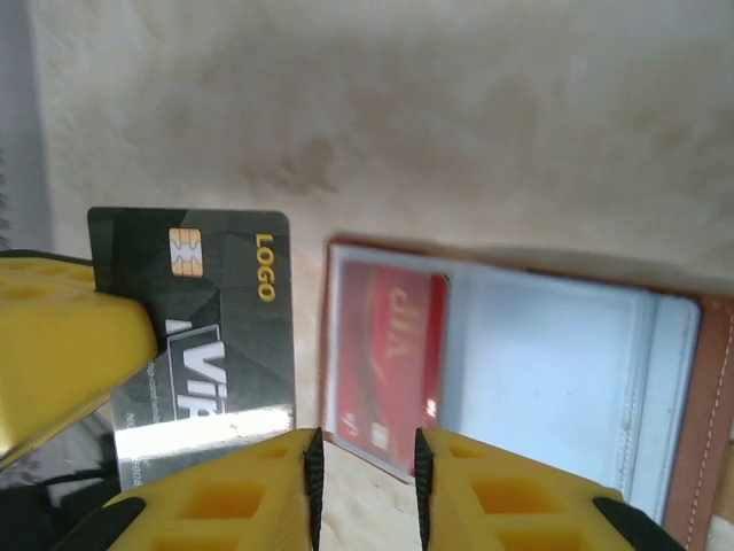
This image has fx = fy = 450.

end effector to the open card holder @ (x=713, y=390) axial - 0.026m
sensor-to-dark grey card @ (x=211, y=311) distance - 0.112m
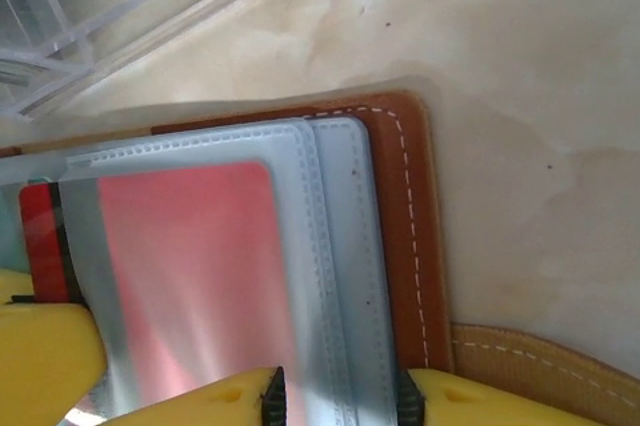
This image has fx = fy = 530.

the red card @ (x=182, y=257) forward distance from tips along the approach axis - 0.016m
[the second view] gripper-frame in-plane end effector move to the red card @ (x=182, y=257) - 0.031m left and 0.019m up
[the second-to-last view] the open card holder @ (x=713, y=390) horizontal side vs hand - Right
